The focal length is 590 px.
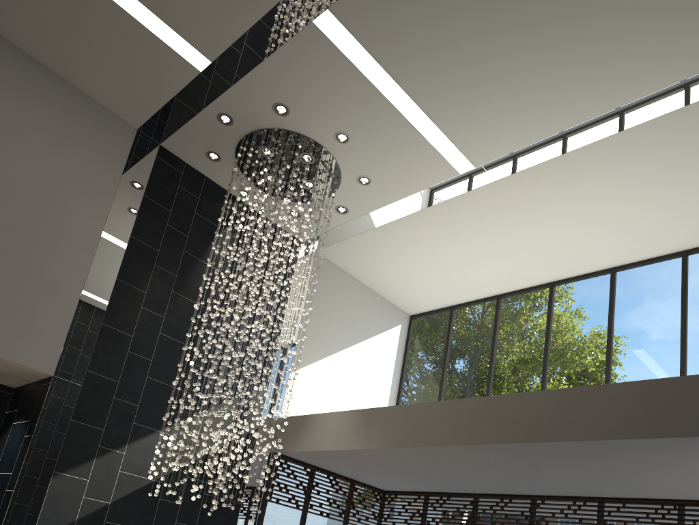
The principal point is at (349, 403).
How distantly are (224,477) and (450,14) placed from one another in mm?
4738

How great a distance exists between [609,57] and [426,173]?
224 centimetres

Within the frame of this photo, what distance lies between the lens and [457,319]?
960 centimetres

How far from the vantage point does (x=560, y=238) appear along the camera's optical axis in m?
7.52

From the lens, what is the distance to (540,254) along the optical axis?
26.0ft

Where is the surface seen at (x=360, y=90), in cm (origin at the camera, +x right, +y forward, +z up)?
(10, 584, 311)

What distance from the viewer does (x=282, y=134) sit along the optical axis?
260 inches

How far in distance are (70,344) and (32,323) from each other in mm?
411

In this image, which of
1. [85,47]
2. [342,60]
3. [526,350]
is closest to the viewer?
[342,60]

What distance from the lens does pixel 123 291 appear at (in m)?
6.69

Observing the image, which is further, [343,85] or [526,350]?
[526,350]

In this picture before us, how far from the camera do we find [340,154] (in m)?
6.77

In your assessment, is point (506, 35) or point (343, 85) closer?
point (506, 35)

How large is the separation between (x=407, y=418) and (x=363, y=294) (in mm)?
3667

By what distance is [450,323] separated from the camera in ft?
31.7

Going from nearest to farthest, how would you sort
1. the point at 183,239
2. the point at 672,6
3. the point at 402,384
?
the point at 672,6 < the point at 183,239 < the point at 402,384

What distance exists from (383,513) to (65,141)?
6.48 meters

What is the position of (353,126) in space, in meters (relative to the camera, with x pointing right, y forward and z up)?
(0.04, 6.32, 2.97)

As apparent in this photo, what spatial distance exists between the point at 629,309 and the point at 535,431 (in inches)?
130

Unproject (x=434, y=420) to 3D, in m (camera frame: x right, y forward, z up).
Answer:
(0.89, 6.19, -0.17)

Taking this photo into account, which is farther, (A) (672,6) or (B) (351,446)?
(B) (351,446)

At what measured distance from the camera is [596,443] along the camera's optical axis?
4.97 m

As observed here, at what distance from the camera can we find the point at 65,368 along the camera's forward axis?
6.17 meters
